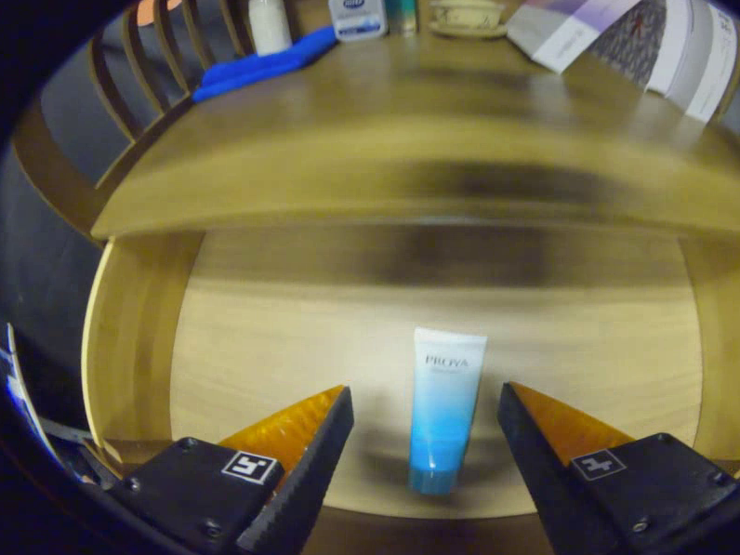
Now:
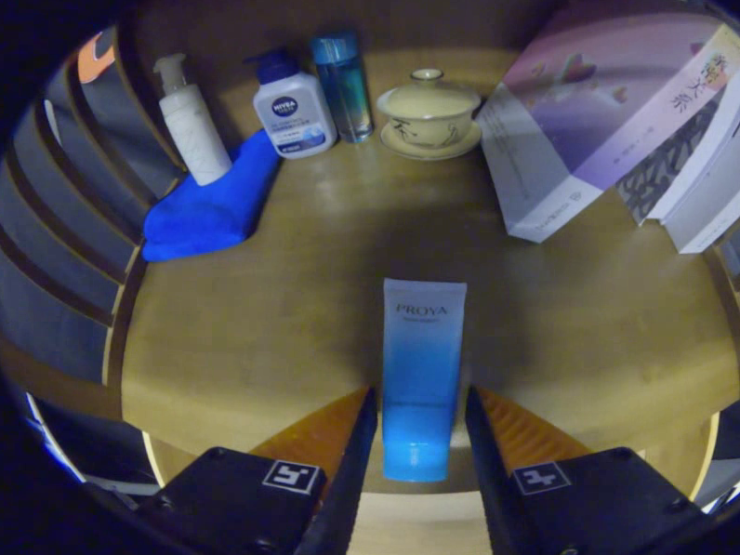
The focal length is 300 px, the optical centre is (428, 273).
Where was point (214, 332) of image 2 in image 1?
[255, 109]
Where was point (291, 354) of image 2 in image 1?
[333, 100]
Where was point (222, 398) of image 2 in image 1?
[238, 143]
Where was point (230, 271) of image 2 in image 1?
[285, 82]
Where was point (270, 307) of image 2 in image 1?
[320, 86]
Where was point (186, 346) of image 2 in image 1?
[217, 127]
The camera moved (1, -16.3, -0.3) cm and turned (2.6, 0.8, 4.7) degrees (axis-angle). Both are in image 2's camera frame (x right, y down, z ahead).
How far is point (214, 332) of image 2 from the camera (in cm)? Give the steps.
In image 1: (255, 109)
Lens distortion: too large to triangulate
Estimated depth ≈ 16.1 cm
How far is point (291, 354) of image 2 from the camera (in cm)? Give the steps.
In image 1: (333, 100)
Lens distortion: too large to triangulate
Estimated depth ≈ 15.4 cm
